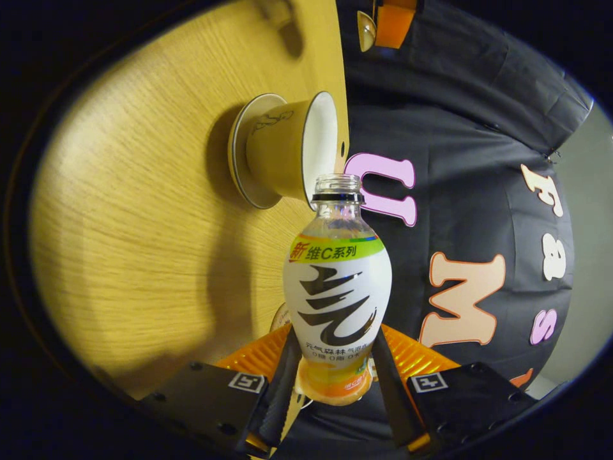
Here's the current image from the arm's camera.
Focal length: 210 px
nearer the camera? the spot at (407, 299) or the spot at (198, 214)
The spot at (198, 214).
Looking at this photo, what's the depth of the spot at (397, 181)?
72.4 cm.
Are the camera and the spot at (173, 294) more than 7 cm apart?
Yes.
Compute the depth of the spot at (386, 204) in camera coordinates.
71.0 cm.
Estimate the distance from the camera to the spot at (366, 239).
9.8 cm.
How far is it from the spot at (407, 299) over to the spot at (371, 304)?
60.4 cm.
